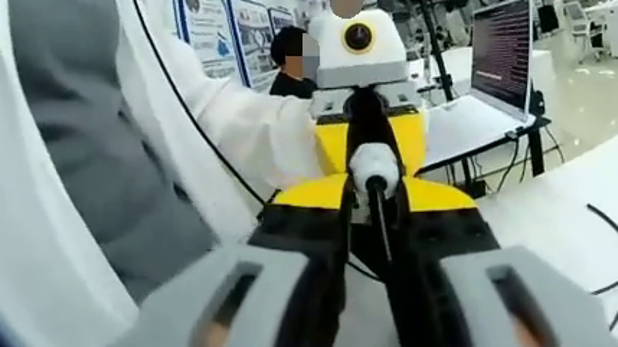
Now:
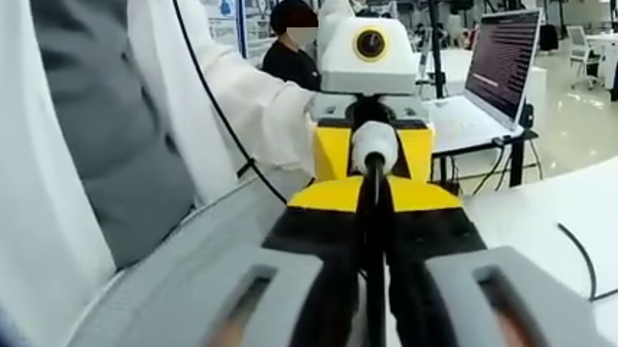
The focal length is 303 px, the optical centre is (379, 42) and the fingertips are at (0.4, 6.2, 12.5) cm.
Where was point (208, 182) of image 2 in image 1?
[224, 226]
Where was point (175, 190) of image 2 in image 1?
[191, 239]
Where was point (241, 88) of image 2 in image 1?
[244, 113]
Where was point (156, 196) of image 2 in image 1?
[173, 247]
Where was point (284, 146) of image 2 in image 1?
[295, 161]
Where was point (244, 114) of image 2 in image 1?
[251, 140]
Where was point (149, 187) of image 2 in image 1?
[165, 240]
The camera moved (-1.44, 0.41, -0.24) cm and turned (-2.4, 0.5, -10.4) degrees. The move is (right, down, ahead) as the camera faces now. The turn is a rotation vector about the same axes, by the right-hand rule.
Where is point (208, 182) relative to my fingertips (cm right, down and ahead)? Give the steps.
In image 1: (224, 226)
Lens distortion: too large to triangulate
Depth ≈ 24.7 cm
Right of the camera ≈ -17.3 cm
Down from the camera ≈ 14.1 cm
From the fingertips = (right, down, depth) - fingertips = (-17.3, 14.1, 24.7) - (0.4, 6.2, 12.5) = (-17.7, 7.9, 12.2) cm
Is that point where the fingertips would close? no
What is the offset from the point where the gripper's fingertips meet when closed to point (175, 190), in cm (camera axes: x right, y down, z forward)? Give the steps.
In image 1: (191, 239)
Lens distortion: too large to triangulate
Depth ≈ 19.7 cm
Right of the camera ≈ -17.9 cm
Down from the camera ≈ 13.0 cm
From the fingertips = (right, down, depth) - fingertips = (-17.9, 13.0, 19.7) - (0.4, 6.2, 12.5) = (-18.3, 6.8, 7.2) cm
Is that point where the fingertips would close? no
